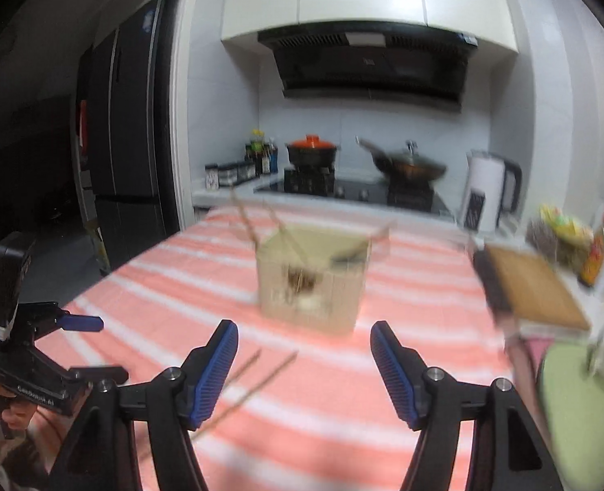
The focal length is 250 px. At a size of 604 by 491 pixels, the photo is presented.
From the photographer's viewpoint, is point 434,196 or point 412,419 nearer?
point 412,419

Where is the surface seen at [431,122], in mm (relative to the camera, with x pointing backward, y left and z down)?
(-1014, -638, -616)

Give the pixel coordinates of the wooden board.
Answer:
(539, 290)

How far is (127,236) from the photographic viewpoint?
1.181m

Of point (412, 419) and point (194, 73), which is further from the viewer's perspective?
point (194, 73)

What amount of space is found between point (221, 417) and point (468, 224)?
77.9 centimetres

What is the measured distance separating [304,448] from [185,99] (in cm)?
107.7

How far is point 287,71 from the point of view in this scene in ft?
3.299

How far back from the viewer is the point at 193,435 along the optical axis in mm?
203

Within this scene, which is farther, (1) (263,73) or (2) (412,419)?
(1) (263,73)

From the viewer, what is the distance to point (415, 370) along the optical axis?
76 mm

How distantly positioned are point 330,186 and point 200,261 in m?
0.670

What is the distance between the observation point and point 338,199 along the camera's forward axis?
873 mm

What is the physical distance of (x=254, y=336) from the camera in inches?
14.34

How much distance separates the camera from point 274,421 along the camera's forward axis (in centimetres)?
23.5

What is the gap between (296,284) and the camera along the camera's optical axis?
352mm

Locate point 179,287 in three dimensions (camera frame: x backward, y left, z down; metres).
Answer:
(-0.470, 0.255, 0.084)

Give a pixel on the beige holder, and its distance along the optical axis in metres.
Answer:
[314, 278], 0.337 metres

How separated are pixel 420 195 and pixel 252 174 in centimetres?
78.7
